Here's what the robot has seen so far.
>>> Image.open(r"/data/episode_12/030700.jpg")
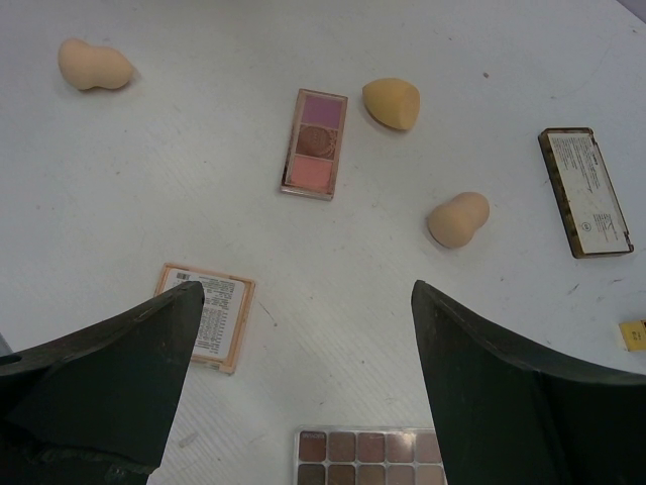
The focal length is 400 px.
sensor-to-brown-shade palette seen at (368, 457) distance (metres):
0.277
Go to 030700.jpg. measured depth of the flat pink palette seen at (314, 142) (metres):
0.353
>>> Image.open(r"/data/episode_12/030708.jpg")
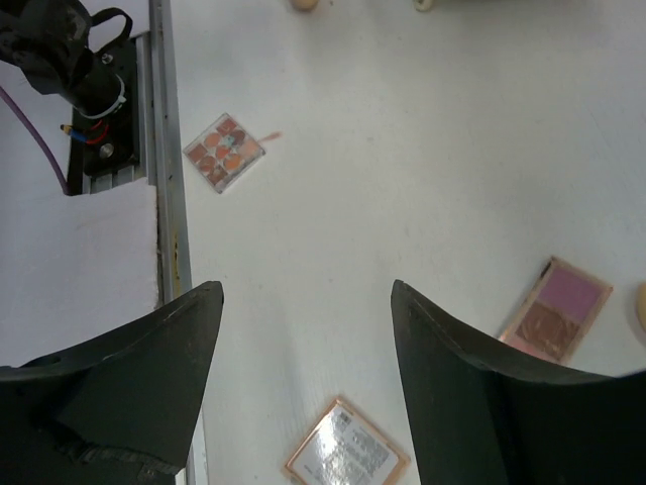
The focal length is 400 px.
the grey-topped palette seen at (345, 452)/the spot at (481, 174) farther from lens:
spot at (481, 174)
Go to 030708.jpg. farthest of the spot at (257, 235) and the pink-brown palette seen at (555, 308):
spot at (257, 235)
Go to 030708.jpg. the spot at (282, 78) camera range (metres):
0.441
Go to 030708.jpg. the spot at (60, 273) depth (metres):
0.427
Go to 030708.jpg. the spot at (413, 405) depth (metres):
0.118
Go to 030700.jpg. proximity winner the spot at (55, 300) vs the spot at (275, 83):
spot at (55, 300)
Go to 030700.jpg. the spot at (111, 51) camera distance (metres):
0.338
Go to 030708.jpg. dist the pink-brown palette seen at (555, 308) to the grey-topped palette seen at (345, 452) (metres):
0.188
